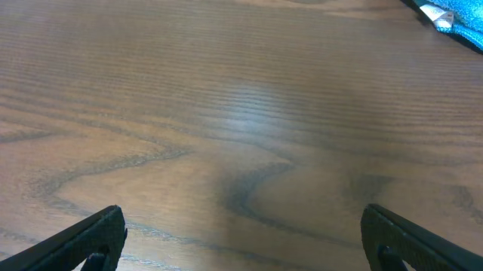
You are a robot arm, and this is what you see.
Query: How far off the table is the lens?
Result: 7.2 inches
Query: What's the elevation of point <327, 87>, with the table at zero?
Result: 0.0 inches
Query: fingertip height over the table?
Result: 3.3 inches
